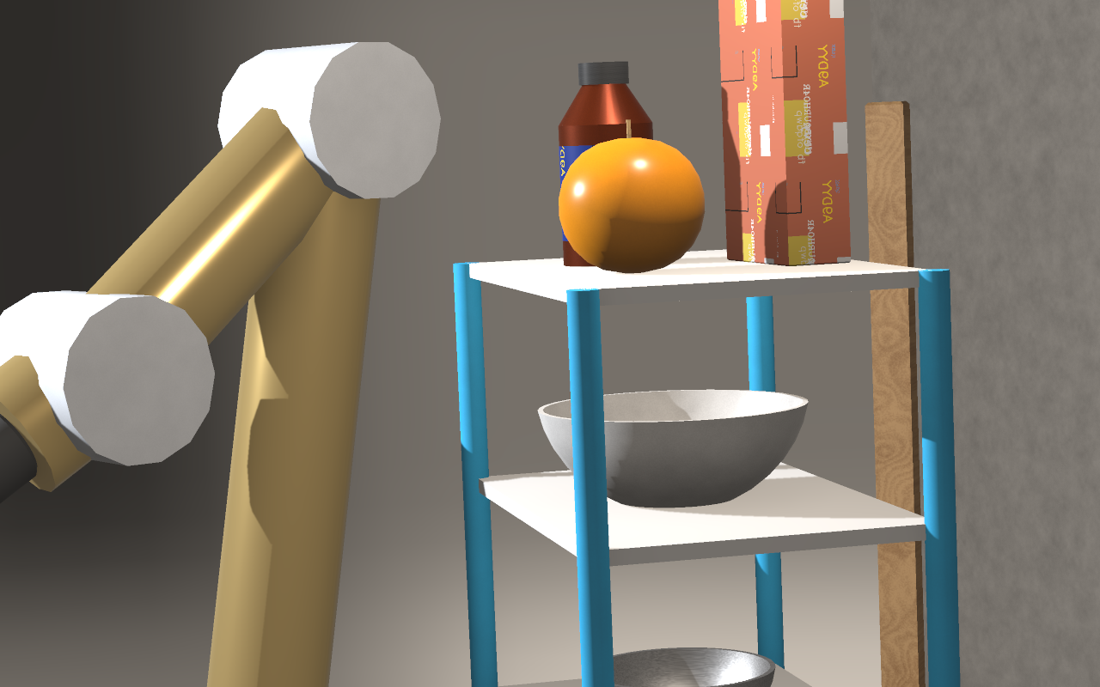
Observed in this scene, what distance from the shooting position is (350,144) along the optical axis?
1.689 meters

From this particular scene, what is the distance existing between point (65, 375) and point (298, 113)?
25.6 centimetres

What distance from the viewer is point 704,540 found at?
51.54 inches

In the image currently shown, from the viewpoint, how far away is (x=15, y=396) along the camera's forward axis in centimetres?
156.2

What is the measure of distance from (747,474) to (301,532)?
16.10 inches

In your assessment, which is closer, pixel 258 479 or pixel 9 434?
pixel 9 434

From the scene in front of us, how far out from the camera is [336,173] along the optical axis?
5.522 ft

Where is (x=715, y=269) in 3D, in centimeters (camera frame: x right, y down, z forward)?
(9.3, -4.2, 140.5)

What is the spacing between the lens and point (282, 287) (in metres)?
1.706

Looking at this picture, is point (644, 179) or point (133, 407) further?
point (133, 407)

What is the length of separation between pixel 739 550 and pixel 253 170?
51.8 centimetres

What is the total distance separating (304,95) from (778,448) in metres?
0.455

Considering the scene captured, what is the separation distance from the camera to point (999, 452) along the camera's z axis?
6.281 meters

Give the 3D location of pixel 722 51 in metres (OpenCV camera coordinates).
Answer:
(0.102, -0.173, 1.472)

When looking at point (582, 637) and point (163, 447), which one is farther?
point (163, 447)

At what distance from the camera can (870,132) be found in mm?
3373

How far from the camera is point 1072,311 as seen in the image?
5.981m

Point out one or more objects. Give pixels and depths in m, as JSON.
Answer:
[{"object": "bowl", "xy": [686, 446], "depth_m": 1.380}]
